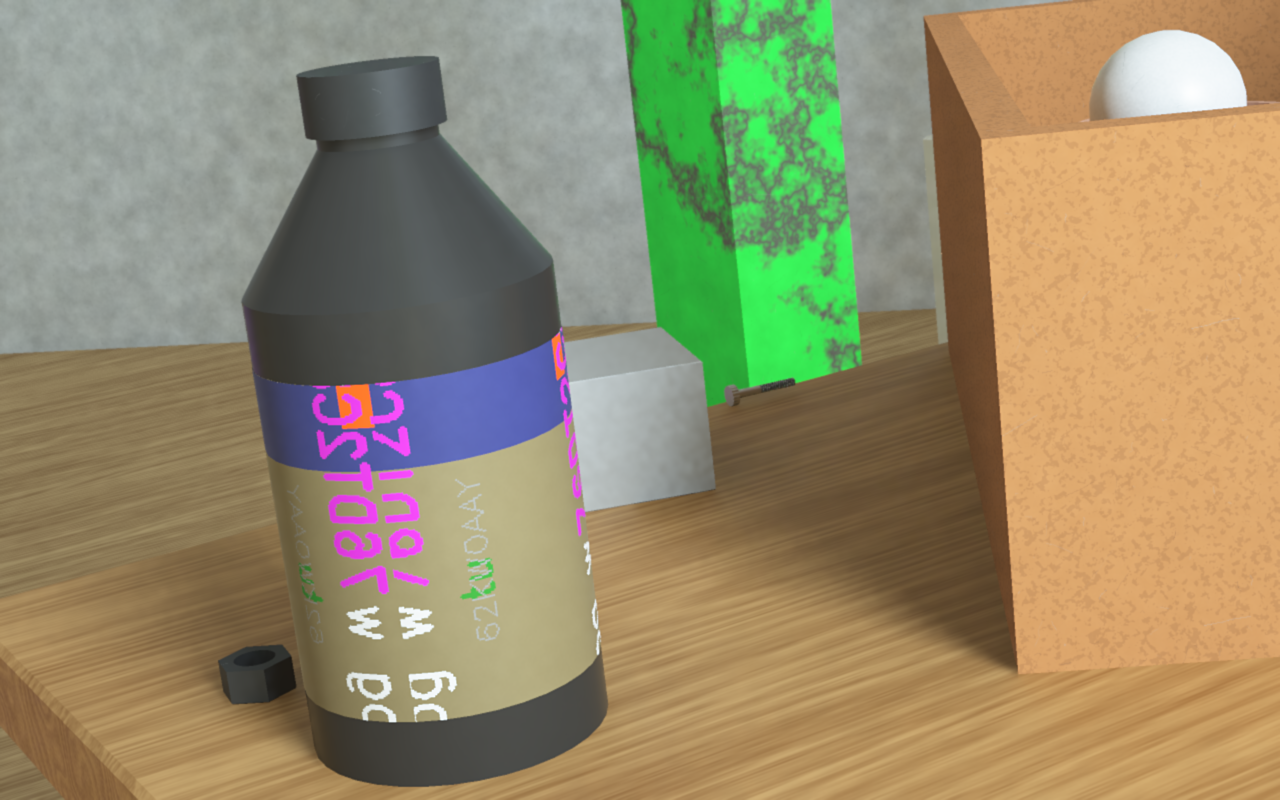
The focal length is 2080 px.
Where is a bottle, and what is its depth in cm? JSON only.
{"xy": [421, 449], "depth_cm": 42.1}
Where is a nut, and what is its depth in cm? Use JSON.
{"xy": [257, 674], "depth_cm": 49.4}
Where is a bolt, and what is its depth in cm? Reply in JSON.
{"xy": [736, 395], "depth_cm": 70.6}
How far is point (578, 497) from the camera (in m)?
0.452
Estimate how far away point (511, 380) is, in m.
0.427
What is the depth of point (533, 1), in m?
4.113
